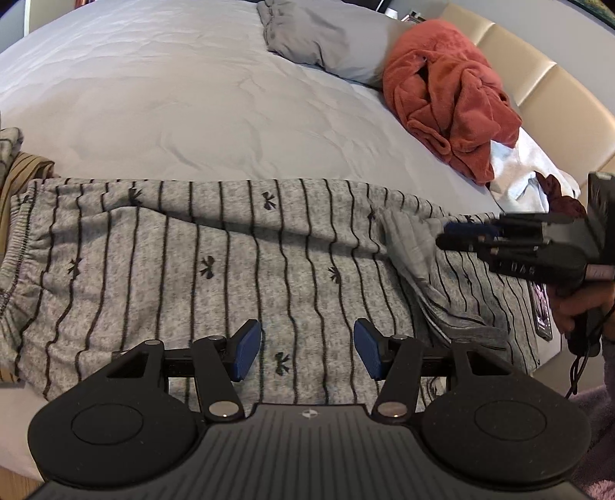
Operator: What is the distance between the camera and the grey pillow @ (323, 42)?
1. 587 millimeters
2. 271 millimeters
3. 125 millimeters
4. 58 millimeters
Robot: 1
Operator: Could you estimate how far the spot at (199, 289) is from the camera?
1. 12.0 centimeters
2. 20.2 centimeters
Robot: 2
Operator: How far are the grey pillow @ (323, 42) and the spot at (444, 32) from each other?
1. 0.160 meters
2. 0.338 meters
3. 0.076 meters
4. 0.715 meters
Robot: 2
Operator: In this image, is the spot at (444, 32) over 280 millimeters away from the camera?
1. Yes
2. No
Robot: 1
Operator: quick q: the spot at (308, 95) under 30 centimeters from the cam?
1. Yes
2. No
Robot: 2
